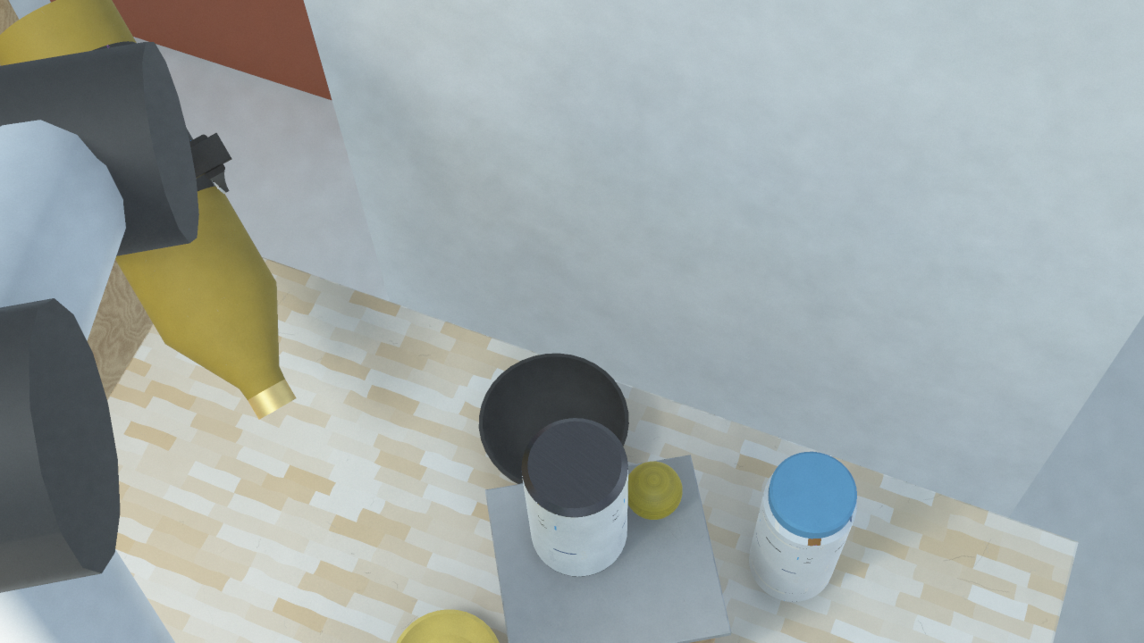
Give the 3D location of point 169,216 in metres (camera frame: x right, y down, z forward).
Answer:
(-0.187, -0.049, 0.675)

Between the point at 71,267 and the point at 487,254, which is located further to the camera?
the point at 487,254

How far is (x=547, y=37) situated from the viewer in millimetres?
1215

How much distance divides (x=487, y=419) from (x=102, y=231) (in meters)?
0.538

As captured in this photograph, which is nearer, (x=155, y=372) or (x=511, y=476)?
(x=511, y=476)

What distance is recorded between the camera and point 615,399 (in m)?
1.141

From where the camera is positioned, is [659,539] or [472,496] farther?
[472,496]

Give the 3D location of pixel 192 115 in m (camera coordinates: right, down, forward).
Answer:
(-0.606, -0.329, 2.322)

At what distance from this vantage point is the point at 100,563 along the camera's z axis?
1.694 feet

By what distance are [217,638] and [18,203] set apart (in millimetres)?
568

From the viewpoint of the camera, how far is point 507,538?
100.1 centimetres

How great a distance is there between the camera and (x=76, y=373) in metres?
0.530

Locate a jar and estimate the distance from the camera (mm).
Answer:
(803,526), 957 mm

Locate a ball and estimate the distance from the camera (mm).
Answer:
(653, 490), 974 mm

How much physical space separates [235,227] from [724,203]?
1.608ft

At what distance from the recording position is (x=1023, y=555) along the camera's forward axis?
3.601 feet

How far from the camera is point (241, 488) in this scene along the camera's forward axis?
114.1 centimetres

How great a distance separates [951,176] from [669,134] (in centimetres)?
24.5

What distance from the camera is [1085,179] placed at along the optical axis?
43.43 inches
